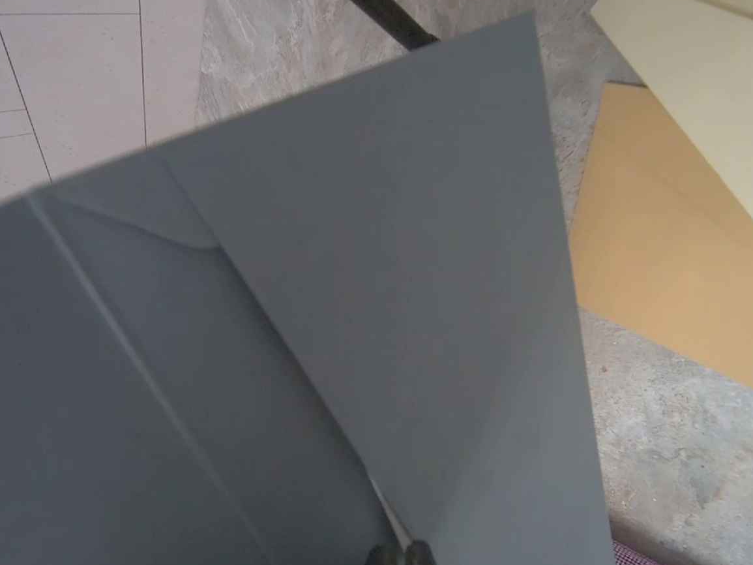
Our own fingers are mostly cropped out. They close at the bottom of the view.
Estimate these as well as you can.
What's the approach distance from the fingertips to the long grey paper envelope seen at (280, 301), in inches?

0.5 inches

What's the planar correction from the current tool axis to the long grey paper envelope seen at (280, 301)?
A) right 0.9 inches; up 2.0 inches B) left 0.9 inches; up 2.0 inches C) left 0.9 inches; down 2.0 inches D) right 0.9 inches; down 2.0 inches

B

